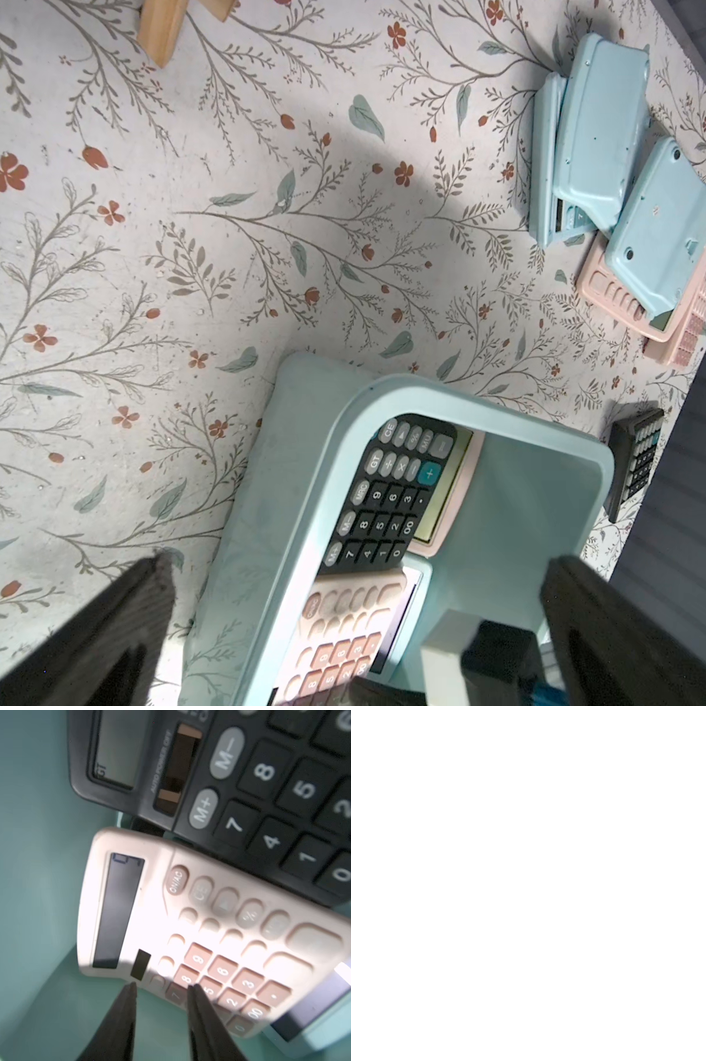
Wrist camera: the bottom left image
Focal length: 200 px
Q: What's the left-right separation from the fingertips to the black calculator at column 317, row 801, in metres? Answer in JSON. Count right as positive.
A: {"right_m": 0.059}
Q: How do I reposition the tool tip sideways and up or down so it's aimed at the pink calculator at column 225, row 938, in metres? Answer in JSON. Positive means right and down.
A: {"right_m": 0.035, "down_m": -0.010}
Q: My camera shows the black calculator at column 317, row 801; should I move up or down in this frame to point straight at it? Answer in JSON.
A: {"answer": "up"}
